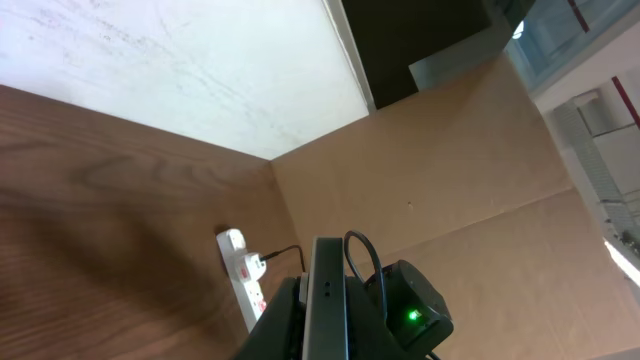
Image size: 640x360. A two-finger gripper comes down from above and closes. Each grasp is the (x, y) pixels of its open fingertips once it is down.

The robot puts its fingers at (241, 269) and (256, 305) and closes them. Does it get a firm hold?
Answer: No

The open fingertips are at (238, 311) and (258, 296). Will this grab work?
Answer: No

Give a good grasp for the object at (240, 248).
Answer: [[254, 243], [269, 277]]

